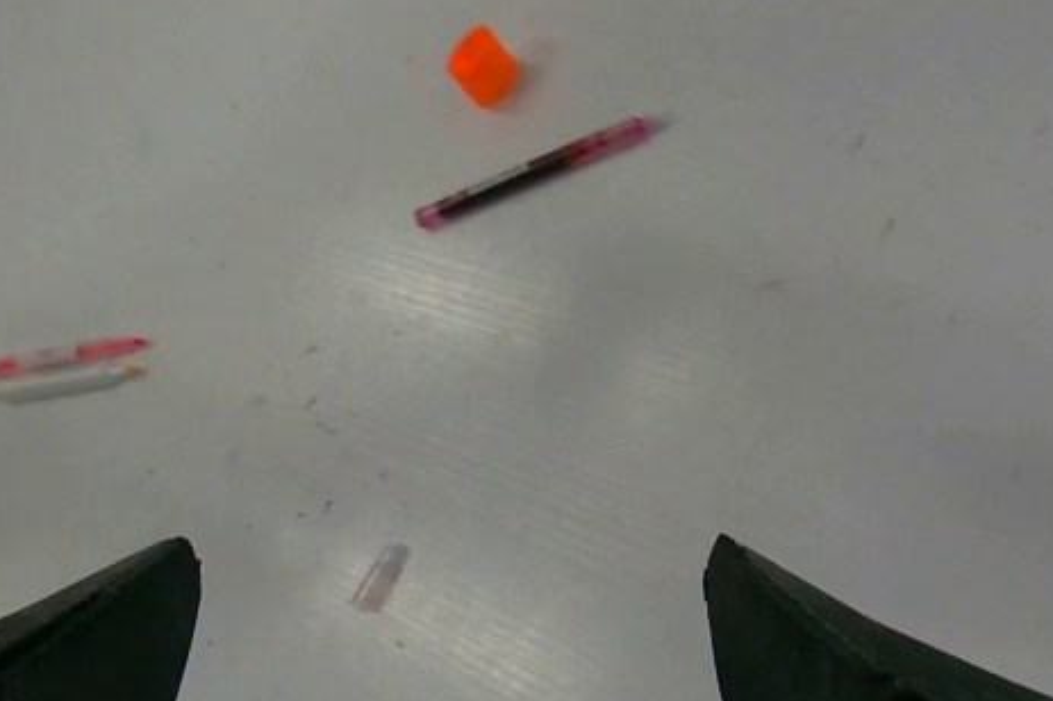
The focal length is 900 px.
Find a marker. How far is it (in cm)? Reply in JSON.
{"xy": [635, 130], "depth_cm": 38.3}
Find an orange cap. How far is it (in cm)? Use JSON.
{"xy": [478, 62], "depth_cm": 39.3}
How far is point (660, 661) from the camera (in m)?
0.362
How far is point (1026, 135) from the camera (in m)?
0.325
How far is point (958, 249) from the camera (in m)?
0.331
